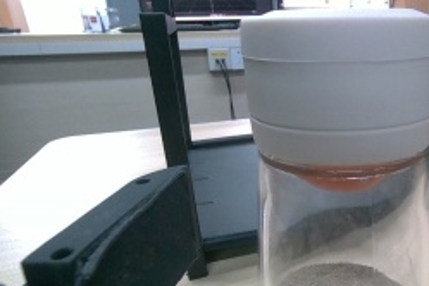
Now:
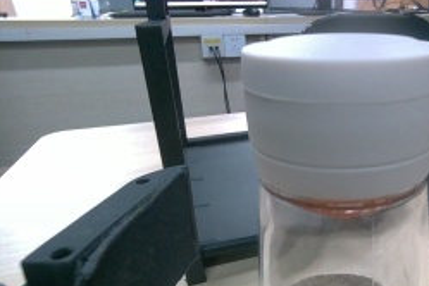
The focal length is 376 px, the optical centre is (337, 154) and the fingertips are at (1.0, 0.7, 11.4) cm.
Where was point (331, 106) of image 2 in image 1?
[329, 65]
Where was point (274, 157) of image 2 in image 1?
[272, 124]
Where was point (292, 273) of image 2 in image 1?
[293, 258]
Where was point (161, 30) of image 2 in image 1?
[164, 19]
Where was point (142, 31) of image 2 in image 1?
[144, 20]
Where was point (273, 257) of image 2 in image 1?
[273, 237]
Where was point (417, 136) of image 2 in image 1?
[417, 100]
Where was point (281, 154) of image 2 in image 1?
[278, 116]
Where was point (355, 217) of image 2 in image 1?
[357, 189]
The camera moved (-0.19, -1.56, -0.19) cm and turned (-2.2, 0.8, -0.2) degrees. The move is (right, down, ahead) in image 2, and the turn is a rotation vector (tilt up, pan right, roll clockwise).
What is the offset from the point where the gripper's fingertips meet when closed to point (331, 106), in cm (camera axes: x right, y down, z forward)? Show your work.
In image 1: (329, 65)
Lens distortion: small
With the camera's turn undone = (329, 65) rotated by (2.2, -0.8, 0.2) degrees = (324, 50)
Disparity in y = 50 − 106 = -56 px
Pixels from centre = 50 − 154 = -104 px
Depth = (focal length × move down − pixels from centre × move ahead) ÷ disparity = (376 × (-1.56) − (-104) × (-0.19)) ÷ (-56) = (-586.56 − 19.76) ÷ (-56) = -606.32 ÷ (-56) = 10.8 cm
Right of the camera = (x − centre x) × depth ÷ focal length = (331 − 337) × 10.8 ÷ 376 = -0.2 cm
Down from the camera = (y − centre y) × depth ÷ focal length = (106 − 154) × 10.8 ÷ 376 = -1.4 cm
Offset = (right, down, depth) − fingertips = (-0.2, -1.4, 10.8) − (1.0, 0.7, 11.4) = (-1.2, -2.1, -0.6) cm
Is that point where the fingertips would close? no
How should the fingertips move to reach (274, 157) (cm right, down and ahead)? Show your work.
In image 1: (272, 124)
Lens distortion: small
With the camera's turn undone = (272, 124) rotated by (2.2, -0.8, 0.2) degrees = (266, 109)
Disparity in y = 109 − 157 = -48 px
Pixels from centre = 109 − 154 = -45 px
Depth = (focal length × move down − pixels from centre × move ahead) ÷ disparity = (376 × (-1.56) − (-45) × (-0.19)) ÷ (-48) = (-586.56 − 8.55) ÷ (-48) = -595.11 ÷ (-48) = 12.4 cm
Right of the camera = (x − centre x) × depth ÷ focal length = (274 − 337) × 12.4 ÷ 376 = -2.1 cm
Down from the camera = (y − centre y) × depth ÷ focal length = (157 − 154) × 12.4 ÷ 376 = 0.1 cm
Offset = (right, down, depth) − fingertips = (-2.1, 0.1, 12.4) − (1.0, 0.7, 11.4) = (-3.1, -0.6, 1.0) cm
Is that point where the fingertips would close? maybe
